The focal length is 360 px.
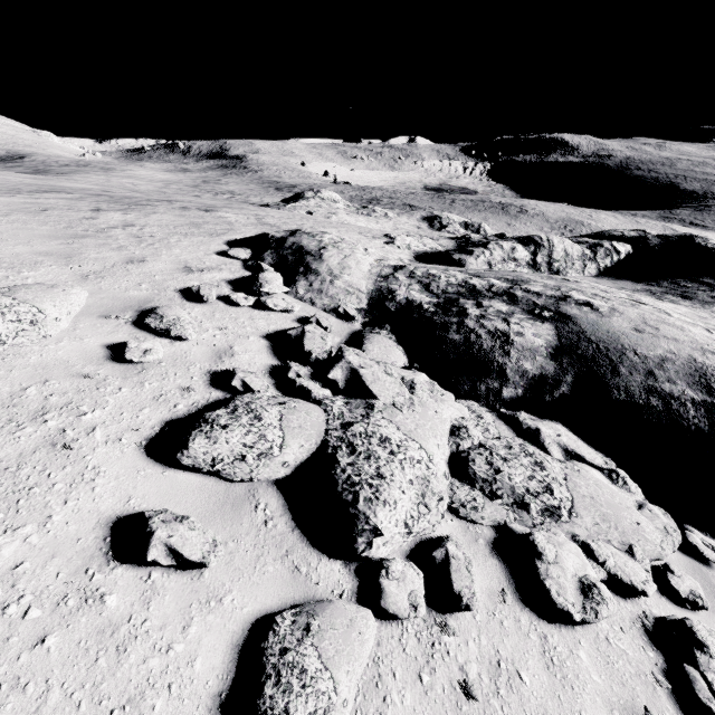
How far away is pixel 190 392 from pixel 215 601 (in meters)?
2.65

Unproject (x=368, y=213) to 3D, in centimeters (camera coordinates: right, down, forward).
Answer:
(103, -1399, 3484)

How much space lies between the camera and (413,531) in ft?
12.3

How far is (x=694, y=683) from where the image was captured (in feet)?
11.0

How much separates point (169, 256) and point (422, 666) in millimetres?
9245

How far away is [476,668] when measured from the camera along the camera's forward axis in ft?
9.73

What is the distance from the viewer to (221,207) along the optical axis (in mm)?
20672

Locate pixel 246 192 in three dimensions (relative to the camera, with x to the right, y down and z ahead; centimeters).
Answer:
(-1858, -2754, 5975)

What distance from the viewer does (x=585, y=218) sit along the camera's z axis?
1832 inches

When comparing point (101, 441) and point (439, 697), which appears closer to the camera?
point (439, 697)

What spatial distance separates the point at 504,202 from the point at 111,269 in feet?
190

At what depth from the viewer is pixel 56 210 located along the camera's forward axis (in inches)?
409

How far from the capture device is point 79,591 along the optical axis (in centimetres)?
260

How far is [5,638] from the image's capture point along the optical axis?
2285mm

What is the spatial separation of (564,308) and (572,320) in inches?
22.3

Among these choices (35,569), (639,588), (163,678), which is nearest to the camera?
(163,678)

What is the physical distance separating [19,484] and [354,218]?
2891 centimetres

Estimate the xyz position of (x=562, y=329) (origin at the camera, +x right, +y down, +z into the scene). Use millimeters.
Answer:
(4408, -613, 7688)

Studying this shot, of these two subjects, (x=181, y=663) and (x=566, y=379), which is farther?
(x=566, y=379)

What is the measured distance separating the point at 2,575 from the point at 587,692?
4729mm

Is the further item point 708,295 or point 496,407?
point 708,295

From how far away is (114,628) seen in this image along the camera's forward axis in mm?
2480

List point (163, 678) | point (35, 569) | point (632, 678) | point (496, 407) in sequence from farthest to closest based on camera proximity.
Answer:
point (496, 407) → point (632, 678) → point (35, 569) → point (163, 678)
